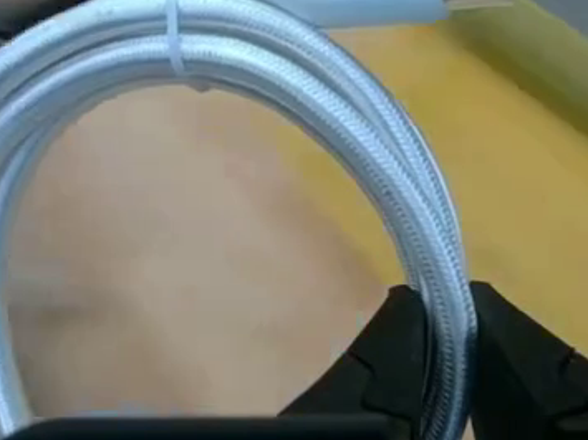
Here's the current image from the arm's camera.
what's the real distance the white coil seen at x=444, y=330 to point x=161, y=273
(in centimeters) 28.8 cm.
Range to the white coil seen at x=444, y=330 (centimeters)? 8.7 cm.
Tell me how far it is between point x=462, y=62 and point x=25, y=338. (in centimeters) 33.9 cm.
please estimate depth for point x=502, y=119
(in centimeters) 34.8 cm.
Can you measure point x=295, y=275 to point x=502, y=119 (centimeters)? 17.4 cm.
